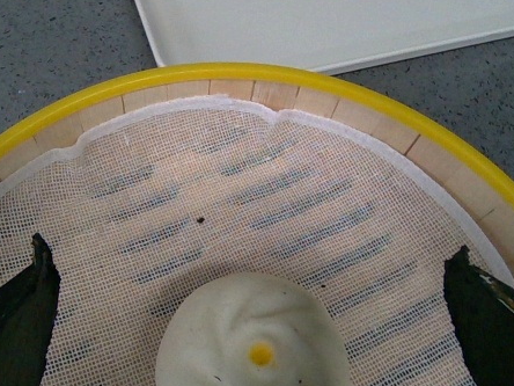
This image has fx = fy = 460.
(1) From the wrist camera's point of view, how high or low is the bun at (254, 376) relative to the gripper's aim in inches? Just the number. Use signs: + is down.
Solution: 1.4
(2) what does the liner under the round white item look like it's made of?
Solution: Woven mesh cloth
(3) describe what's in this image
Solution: A round white bun with a yellow dot on top sits on a mesh cloth in a round yellow-rimmed steamer basket, with black gripper fingers at both sides and a white tray behind on a grey speckled surface.
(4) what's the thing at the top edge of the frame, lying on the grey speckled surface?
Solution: It's a shallow white tray.
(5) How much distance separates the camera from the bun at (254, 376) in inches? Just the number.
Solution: 4.7
